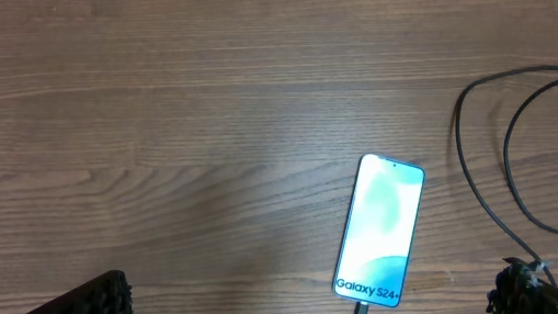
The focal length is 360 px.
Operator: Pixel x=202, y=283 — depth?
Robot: 38.0 centimetres
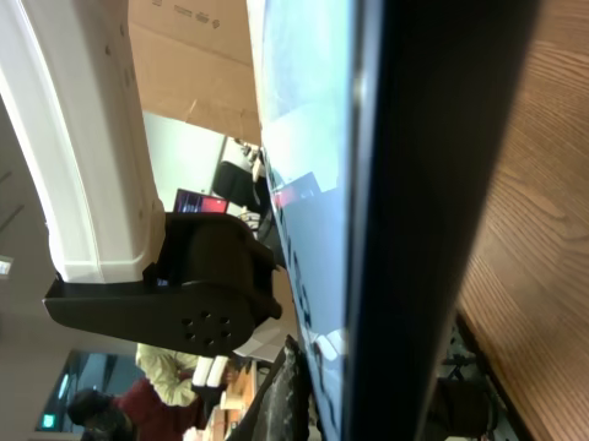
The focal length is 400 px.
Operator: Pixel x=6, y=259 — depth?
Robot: 387.9 centimetres
